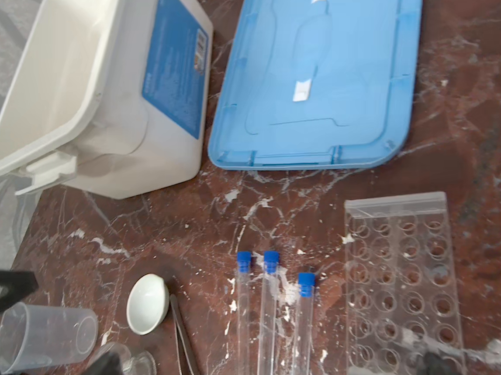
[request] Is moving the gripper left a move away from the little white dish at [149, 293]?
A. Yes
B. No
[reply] B.
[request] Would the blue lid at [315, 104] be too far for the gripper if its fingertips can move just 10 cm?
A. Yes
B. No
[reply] A.
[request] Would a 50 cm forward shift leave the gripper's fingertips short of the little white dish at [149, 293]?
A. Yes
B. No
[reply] B.
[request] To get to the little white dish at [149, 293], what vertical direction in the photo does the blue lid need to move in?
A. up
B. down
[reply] B.
